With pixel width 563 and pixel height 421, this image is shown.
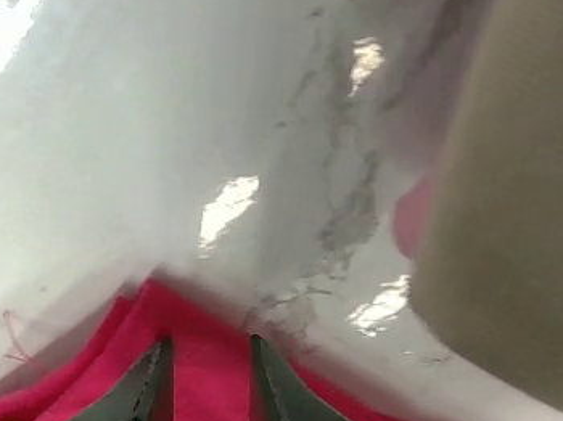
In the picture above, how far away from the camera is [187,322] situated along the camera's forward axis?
154 millimetres

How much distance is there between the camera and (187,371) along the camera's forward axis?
0.16 metres

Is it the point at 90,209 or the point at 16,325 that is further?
the point at 16,325

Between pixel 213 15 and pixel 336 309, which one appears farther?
pixel 336 309

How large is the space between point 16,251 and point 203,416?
69 mm

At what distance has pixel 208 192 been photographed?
0.14m

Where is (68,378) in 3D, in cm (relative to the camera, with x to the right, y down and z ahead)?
(-5.9, 4.6, 16.5)

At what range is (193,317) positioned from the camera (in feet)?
0.50

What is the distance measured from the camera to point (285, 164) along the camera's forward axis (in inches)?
5.16

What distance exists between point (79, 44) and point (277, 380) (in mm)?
72

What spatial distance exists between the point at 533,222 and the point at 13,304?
0.13 metres

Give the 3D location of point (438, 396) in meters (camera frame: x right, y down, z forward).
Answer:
(0.043, 0.052, 0.175)

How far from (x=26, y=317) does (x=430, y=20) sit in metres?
0.12

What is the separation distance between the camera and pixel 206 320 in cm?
15.5

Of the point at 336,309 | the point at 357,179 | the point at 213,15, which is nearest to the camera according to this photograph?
the point at 213,15

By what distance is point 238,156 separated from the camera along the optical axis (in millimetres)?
130

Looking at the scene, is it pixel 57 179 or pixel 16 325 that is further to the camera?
pixel 16 325

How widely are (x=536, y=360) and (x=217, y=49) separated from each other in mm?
78

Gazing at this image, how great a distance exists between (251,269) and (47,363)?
0.221ft

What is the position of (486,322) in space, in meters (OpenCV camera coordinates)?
(0.021, 0.012, 0.068)

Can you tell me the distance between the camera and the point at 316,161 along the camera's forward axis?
131 mm

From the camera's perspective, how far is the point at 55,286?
0.15 metres

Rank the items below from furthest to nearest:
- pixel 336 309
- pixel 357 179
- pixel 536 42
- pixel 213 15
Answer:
1. pixel 336 309
2. pixel 357 179
3. pixel 213 15
4. pixel 536 42
